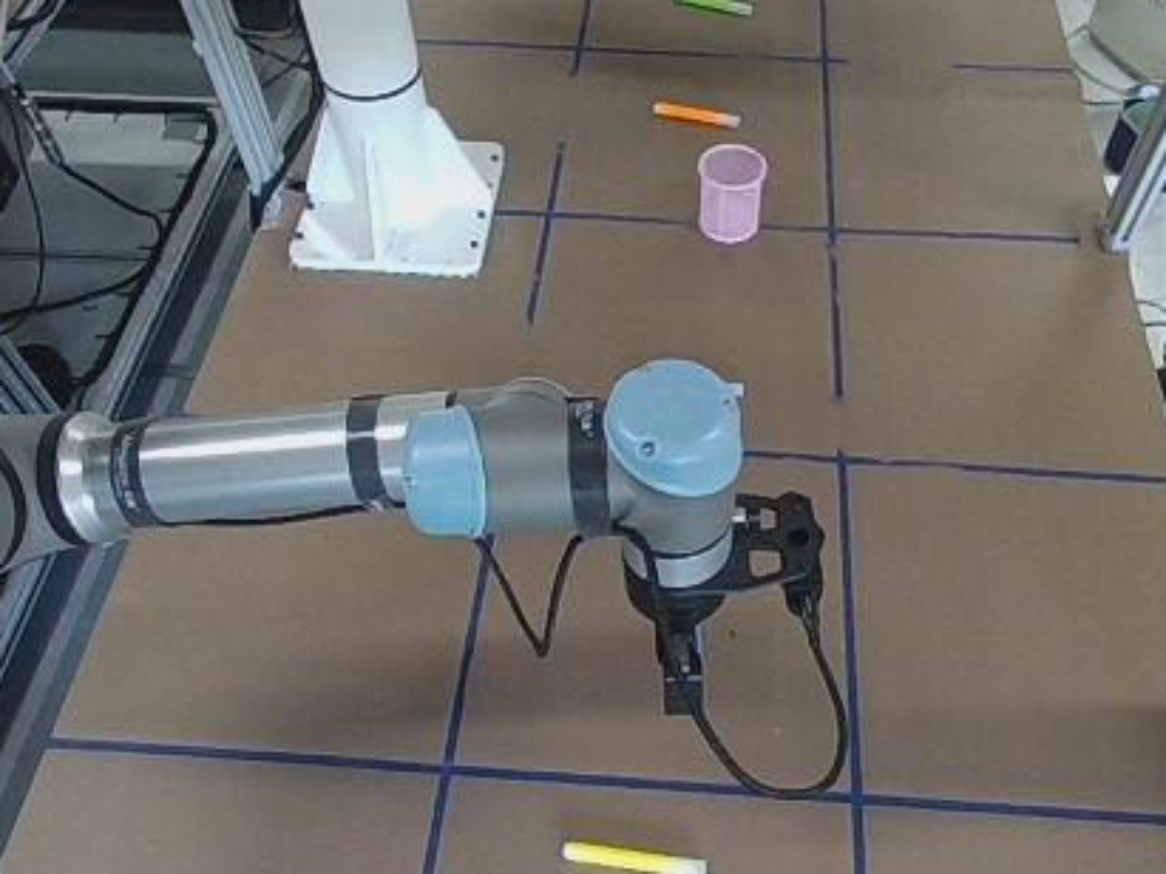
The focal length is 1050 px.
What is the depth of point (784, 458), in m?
1.239
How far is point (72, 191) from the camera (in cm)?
260.2
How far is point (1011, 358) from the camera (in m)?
1.339
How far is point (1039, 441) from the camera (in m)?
1.263
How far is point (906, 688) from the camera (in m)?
1.072
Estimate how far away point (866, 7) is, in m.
1.786
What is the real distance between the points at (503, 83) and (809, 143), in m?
0.494
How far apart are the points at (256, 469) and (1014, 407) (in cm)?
92.2
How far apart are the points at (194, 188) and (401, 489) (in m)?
2.234
